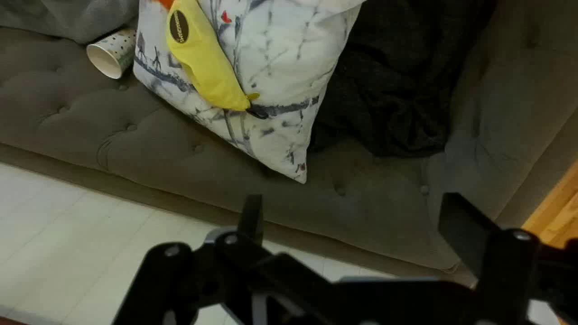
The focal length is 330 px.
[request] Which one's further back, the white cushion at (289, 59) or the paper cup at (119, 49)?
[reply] the paper cup
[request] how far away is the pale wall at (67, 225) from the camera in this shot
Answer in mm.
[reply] 688 millimetres
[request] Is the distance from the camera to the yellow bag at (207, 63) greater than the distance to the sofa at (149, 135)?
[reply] nope
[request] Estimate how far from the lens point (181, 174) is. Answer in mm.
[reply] 689 millimetres
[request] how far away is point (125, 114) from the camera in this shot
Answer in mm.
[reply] 741 millimetres
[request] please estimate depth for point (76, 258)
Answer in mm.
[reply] 643 millimetres
